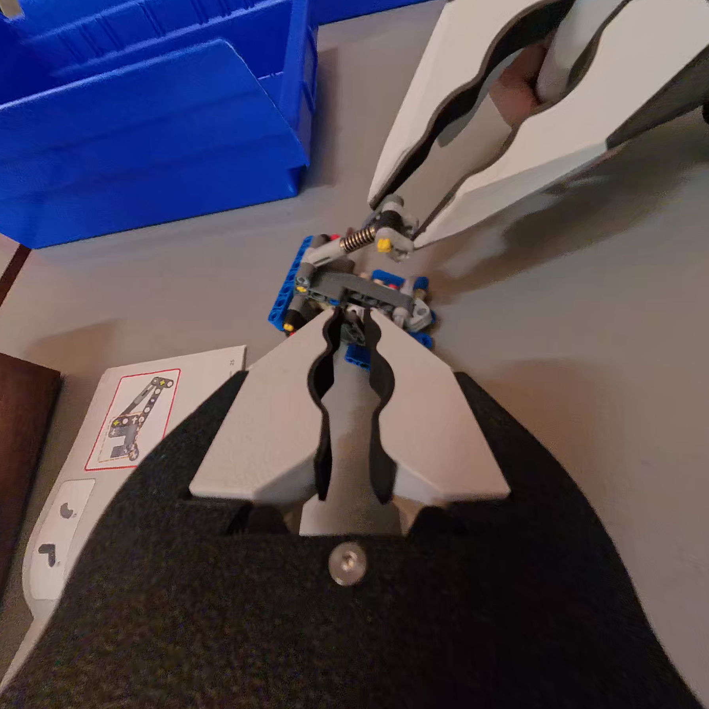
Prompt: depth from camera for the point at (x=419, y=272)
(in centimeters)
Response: Approximately 19.5 cm

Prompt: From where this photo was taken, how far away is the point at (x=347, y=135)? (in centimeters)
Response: Approximately 26.2 cm

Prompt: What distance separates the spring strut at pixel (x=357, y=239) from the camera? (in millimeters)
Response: Approximately 125 mm

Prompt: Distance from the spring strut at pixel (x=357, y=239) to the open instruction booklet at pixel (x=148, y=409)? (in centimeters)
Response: Approximately 16.4 cm

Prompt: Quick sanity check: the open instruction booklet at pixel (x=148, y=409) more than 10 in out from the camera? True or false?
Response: False

